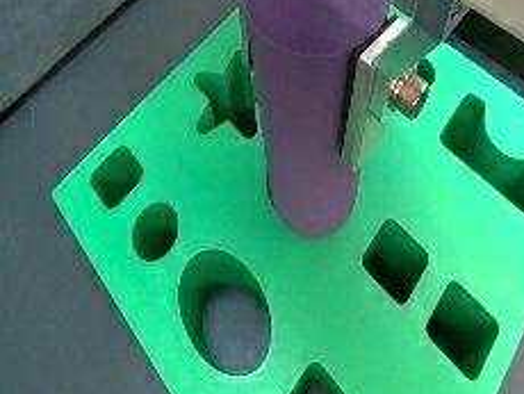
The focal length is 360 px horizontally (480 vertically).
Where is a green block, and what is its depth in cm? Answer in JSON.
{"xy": [413, 315], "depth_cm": 17.4}
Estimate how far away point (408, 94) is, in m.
0.103
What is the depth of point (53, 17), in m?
0.304
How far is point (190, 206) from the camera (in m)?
0.203
